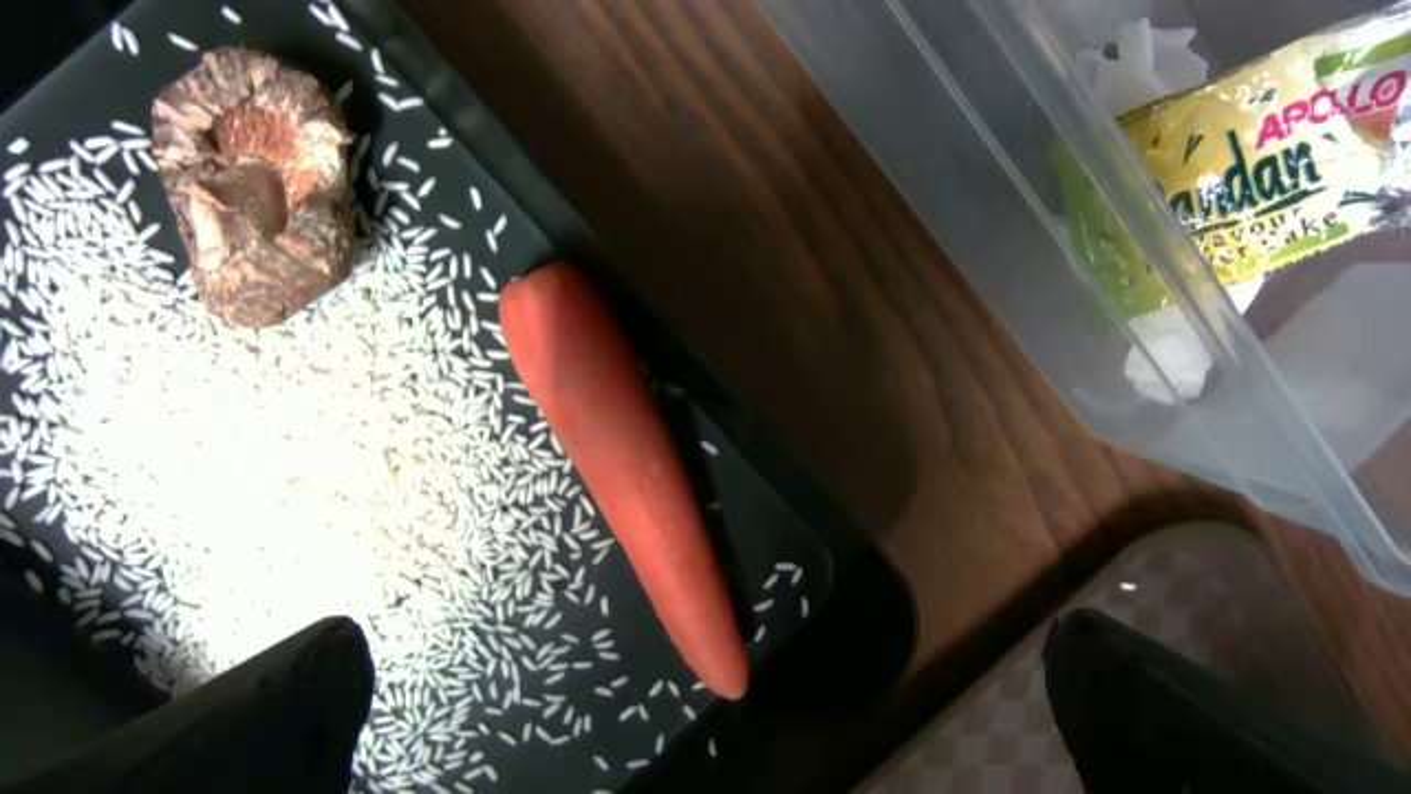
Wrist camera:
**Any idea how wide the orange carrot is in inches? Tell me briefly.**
Approximately 1.0 inches.

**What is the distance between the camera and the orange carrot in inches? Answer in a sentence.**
The depth is 7.2 inches.

